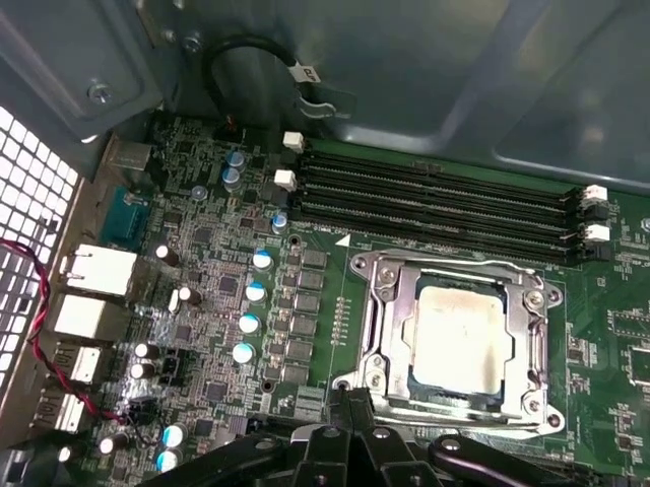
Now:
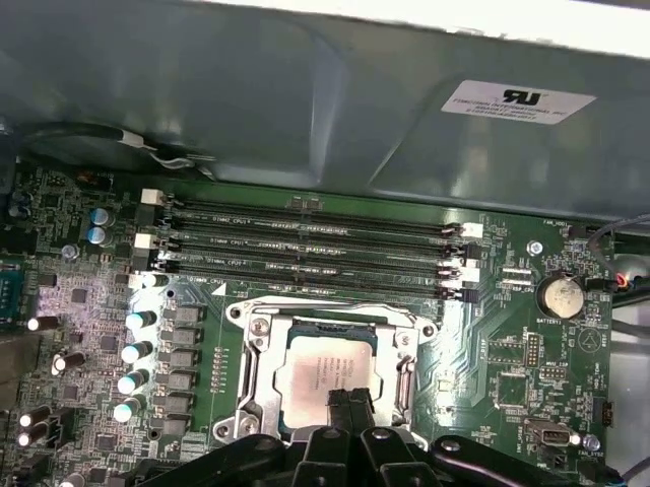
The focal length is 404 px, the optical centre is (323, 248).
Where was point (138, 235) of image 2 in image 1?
[279, 172]
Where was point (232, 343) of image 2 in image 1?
[354, 294]
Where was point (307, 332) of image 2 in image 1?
[435, 284]
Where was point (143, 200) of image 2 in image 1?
[286, 141]
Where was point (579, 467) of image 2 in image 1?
out of view
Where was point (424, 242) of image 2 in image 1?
[543, 208]
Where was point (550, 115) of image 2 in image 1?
out of view
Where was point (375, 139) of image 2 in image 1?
[550, 56]
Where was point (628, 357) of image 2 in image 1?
out of view
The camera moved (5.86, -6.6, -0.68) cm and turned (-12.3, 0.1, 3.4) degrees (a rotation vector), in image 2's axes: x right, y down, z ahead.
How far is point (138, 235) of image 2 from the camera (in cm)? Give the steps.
Same point in image 1: (279, 172)
Lens distortion: small
Corrected for the turn = (279, 172) rotated by (12.3, -0.1, -3.4) degrees = (268, 80)
Shift in y = 80 - 235 = -155 px
Pixels from centre = 80 - 248 = -168 px
Depth = (focal length * move down - pixels from centre * move ahead) / shift = (404 * (-6.6) - (-168) * (-0.68)) / (-155) = (-2666.4 - 114.24) / (-155) = -2780.64 / (-155) = 17.9 cm
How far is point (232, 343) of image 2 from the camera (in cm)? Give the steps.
Same point in image 1: (354, 294)
Lens distortion: small
Corrected for the turn = (354, 294) rotated by (12.3, -0.1, -3.4) degrees = (353, 205)
Shift in y = 205 - 343 = -138 px
Pixels from centre = 205 - 248 = -43 px
Depth = (focal length * move down - pixels from centre * move ahead) / shift = (404 * (-6.6) - (-43) * (-0.68)) / (-138) = (-2666.4 - 29.24) / (-138) = -2695.64 / (-138) = 19.5 cm
